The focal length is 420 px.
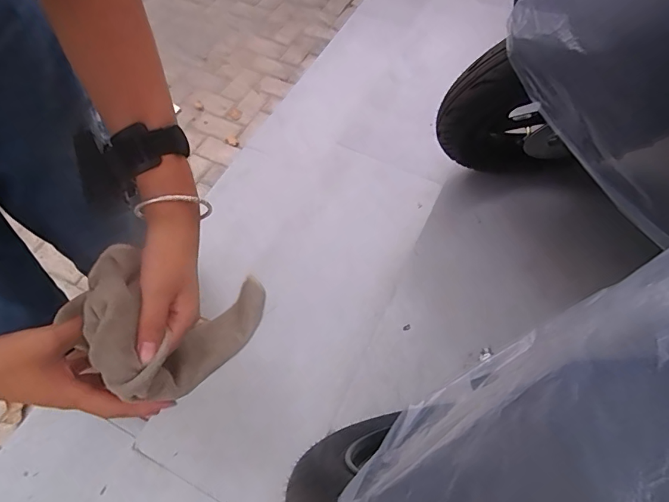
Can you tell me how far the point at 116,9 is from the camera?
0.306 meters

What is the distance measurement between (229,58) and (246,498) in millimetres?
1709

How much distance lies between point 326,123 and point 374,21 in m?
0.654

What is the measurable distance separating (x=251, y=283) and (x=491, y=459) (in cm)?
29.4

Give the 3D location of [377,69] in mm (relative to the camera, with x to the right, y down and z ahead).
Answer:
(134, -565, 1323)

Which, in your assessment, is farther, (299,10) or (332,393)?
(299,10)

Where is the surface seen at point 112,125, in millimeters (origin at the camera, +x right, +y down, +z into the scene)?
(-177, -100, 335)

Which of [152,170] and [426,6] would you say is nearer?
[152,170]

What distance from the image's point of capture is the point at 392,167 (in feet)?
3.534

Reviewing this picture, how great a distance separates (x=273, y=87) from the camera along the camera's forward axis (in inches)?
68.31

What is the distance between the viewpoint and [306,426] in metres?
0.746

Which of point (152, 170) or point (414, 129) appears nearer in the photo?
point (152, 170)

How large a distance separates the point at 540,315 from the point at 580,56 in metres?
0.420

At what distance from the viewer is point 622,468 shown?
6.27 inches

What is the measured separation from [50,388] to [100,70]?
0.246 metres

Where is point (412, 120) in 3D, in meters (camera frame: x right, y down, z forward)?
(0.205, -0.344, 1.126)

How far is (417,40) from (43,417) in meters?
1.477

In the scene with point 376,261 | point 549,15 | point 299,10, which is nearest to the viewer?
point 549,15

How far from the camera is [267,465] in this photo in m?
0.730

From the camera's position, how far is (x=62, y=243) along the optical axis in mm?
641

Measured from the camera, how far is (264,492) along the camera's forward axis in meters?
0.708

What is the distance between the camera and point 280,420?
0.766m

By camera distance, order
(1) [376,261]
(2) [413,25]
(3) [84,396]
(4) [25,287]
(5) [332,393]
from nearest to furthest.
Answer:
(3) [84,396] < (4) [25,287] < (5) [332,393] < (1) [376,261] < (2) [413,25]
